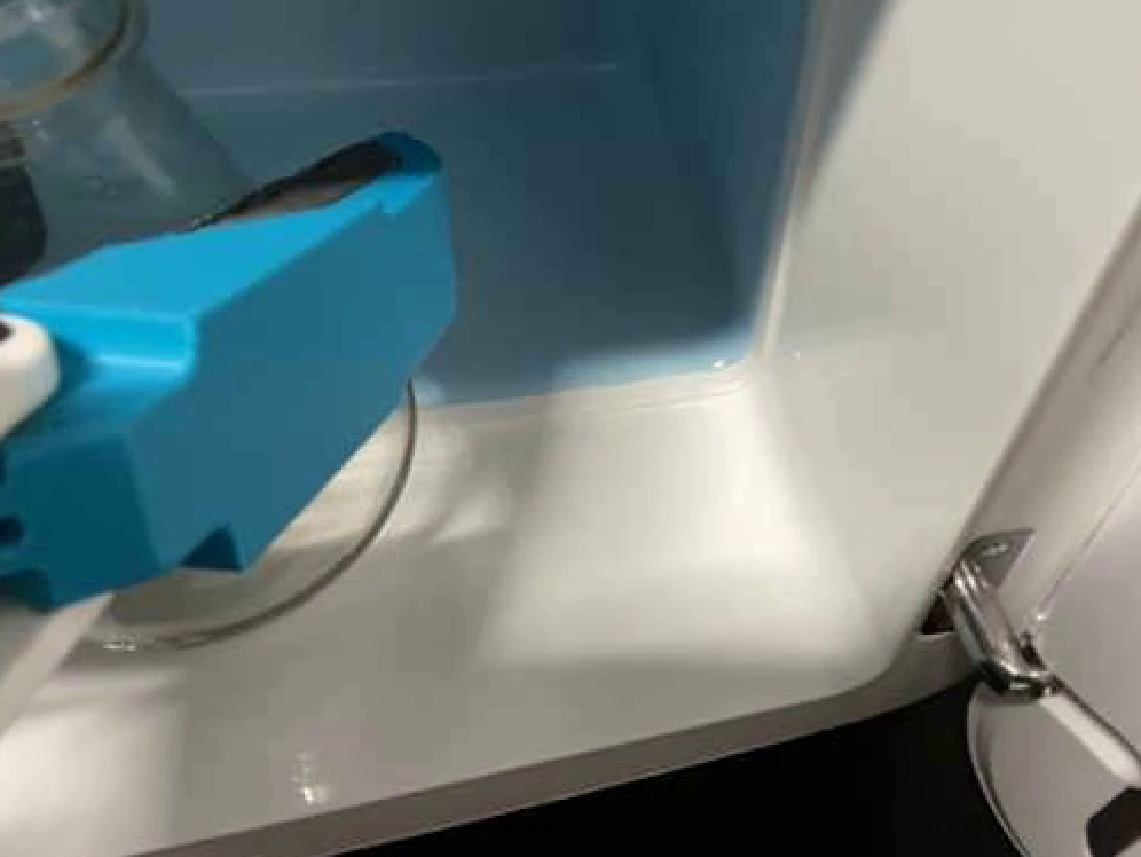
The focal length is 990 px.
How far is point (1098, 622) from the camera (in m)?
0.155
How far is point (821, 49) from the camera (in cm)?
18.8
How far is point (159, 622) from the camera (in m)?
0.196
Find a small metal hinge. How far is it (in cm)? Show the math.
Position in the image: (1006, 658)
Opposite edges: (980, 538), (1009, 698)
Apparent span = sqrt((1009 - 980)**2 + (698 - 538)**2) = 163 px
Real span ~ 2.8 cm
Depth = focal length * real span / apparent span = 990 * 2.8 / 163 = 17.0 cm
